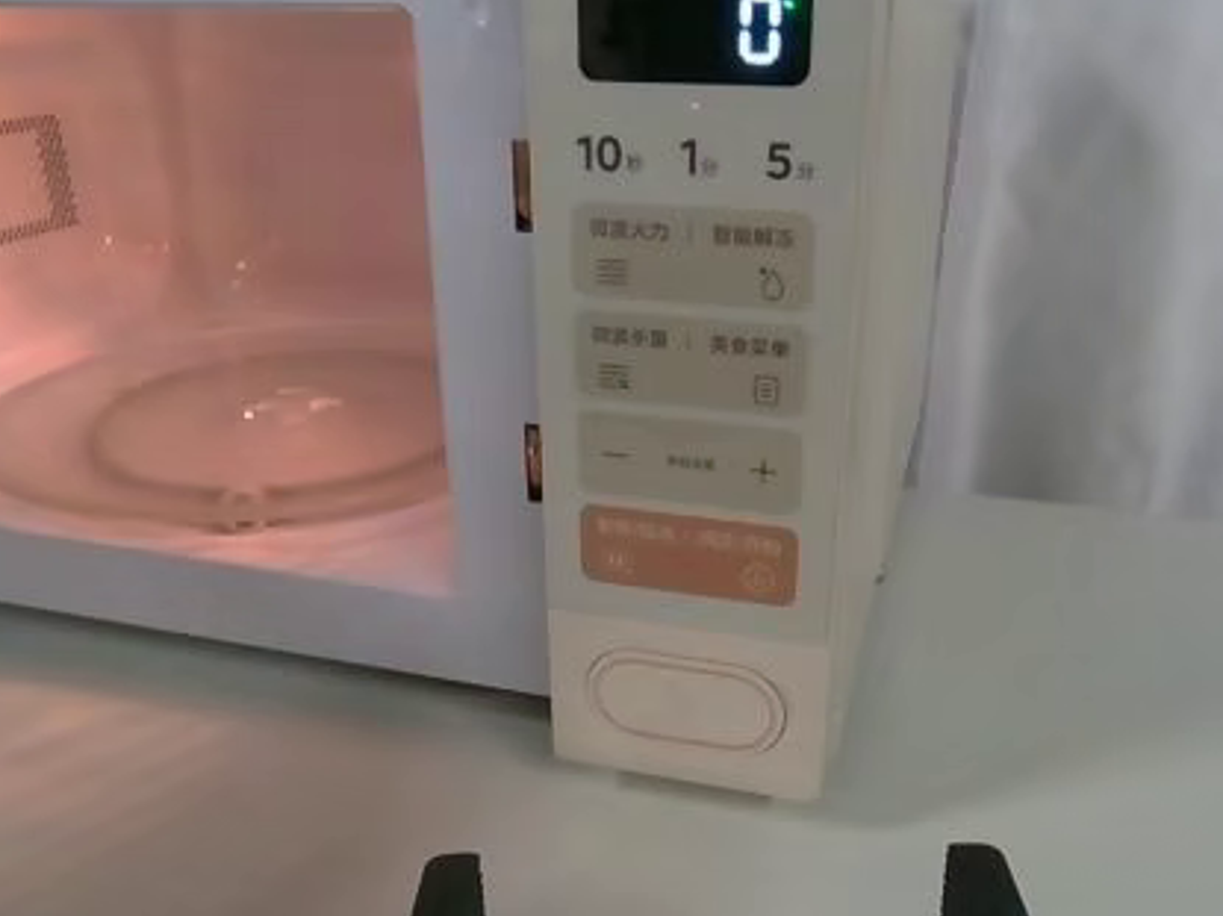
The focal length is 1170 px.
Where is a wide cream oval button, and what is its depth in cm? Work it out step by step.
Position in the image: (655, 696)
Opposite edges: (586, 685), (784, 715)
Size in pixels = √((784 − 586)² + (715 − 685)²) = 200 px
True size ≈ 5.7 cm
Distance from the camera = focal length × true size / size in pixels = 1170 × 5.7 / 200 = 33.3 cm
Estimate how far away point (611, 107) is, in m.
0.265
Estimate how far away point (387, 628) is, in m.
0.376
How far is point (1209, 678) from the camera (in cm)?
41.2
